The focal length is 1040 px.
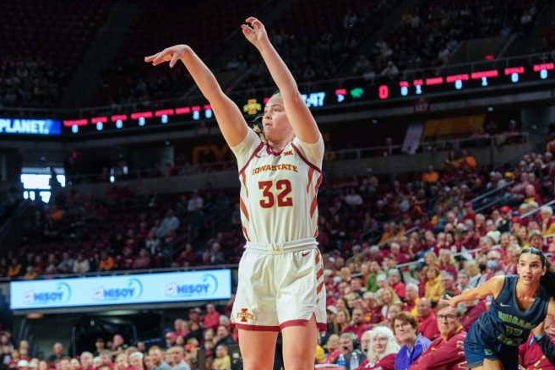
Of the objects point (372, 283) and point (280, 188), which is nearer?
point (280, 188)

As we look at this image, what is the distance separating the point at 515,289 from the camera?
7063 mm

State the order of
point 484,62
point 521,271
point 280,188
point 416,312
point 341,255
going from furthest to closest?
point 484,62, point 341,255, point 416,312, point 521,271, point 280,188

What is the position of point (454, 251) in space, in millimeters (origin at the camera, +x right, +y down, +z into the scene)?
(2737, 1029, 16111)

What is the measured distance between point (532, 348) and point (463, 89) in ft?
67.1

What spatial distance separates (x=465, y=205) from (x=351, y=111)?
27.1 ft

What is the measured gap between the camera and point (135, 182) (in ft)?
106

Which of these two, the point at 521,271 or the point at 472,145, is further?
the point at 472,145

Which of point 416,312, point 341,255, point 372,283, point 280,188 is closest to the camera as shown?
point 280,188

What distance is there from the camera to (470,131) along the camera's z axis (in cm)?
3037

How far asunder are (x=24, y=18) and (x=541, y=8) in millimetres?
18021

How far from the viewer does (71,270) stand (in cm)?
2709

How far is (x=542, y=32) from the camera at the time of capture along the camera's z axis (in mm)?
28962

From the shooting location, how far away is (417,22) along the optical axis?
3133cm

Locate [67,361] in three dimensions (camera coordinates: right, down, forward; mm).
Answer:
(-3875, 3259, 19015)

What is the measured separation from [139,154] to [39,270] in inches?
330

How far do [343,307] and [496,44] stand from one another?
16.3 m

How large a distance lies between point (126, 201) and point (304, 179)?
86.6 ft

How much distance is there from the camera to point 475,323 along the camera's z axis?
24.0ft

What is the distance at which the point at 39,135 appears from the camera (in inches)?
1273

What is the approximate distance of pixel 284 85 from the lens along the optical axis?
507 centimetres

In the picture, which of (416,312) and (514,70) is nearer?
(416,312)

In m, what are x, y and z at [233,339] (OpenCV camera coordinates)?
(-0.67, 2.35, 15.77)
